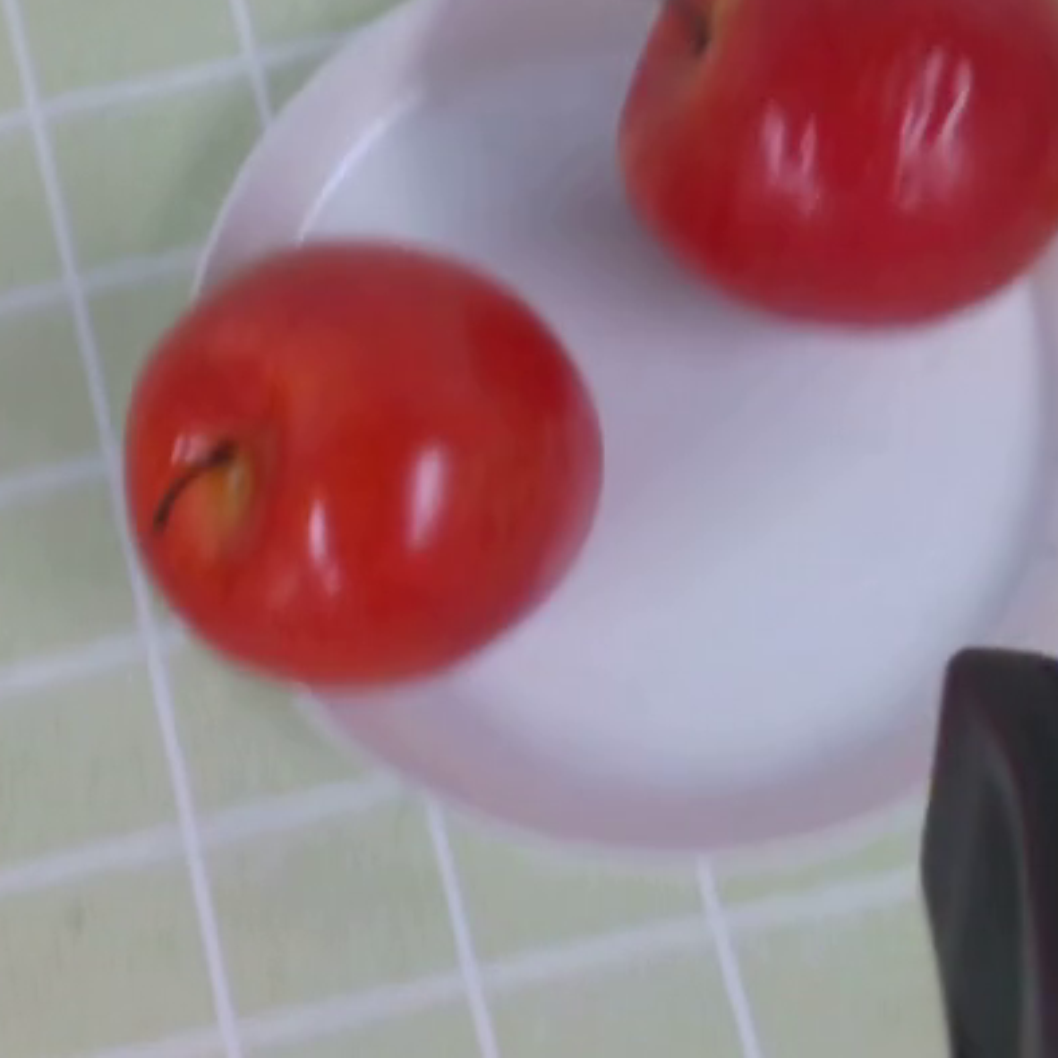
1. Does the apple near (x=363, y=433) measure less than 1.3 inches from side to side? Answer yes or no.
no
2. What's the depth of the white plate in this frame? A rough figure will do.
13 inches
